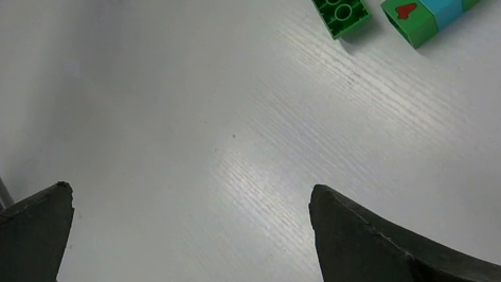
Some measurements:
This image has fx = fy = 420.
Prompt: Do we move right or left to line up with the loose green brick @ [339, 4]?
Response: right

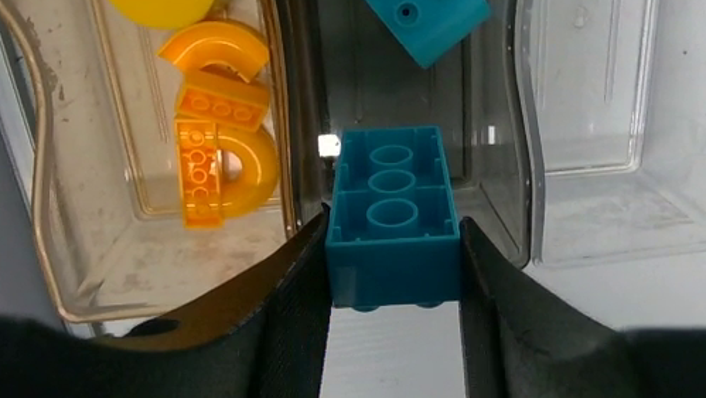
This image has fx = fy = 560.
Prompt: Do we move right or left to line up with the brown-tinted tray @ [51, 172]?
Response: left

